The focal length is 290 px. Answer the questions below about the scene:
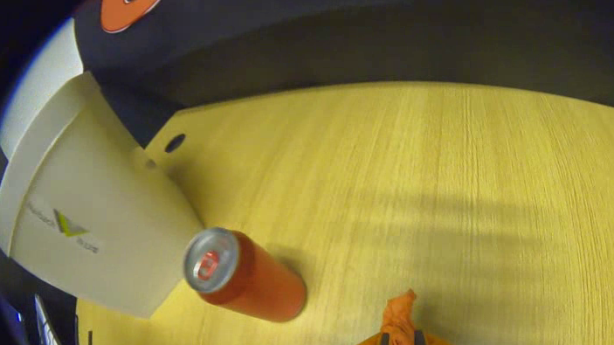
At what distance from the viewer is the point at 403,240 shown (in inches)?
9.69

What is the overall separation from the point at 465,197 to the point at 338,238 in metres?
0.142

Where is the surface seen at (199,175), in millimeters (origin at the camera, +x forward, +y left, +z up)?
(441, 181, 3)

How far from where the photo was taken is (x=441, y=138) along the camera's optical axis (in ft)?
1.060

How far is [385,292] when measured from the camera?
8.54 inches

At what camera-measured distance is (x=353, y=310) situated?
216 mm

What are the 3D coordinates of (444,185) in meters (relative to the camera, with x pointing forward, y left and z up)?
(0.273, -0.146, -0.013)

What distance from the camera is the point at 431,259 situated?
8.74 inches

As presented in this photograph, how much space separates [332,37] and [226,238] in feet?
1.115

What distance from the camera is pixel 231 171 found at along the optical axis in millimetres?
412

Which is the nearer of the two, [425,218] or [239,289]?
[239,289]

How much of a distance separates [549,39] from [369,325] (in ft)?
1.523

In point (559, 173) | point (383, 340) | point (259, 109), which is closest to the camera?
point (383, 340)

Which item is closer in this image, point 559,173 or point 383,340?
point 383,340

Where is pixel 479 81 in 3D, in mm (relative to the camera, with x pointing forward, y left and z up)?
(372, -258, 184)

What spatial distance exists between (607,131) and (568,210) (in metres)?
0.226

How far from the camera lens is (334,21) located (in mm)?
343

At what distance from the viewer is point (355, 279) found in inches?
9.30

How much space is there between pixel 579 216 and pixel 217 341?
42.9 cm

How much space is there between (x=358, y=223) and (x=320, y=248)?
4.9cm

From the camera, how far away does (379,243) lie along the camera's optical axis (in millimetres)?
253

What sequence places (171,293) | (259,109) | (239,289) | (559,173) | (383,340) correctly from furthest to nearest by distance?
(259,109) > (171,293) > (559,173) > (239,289) > (383,340)
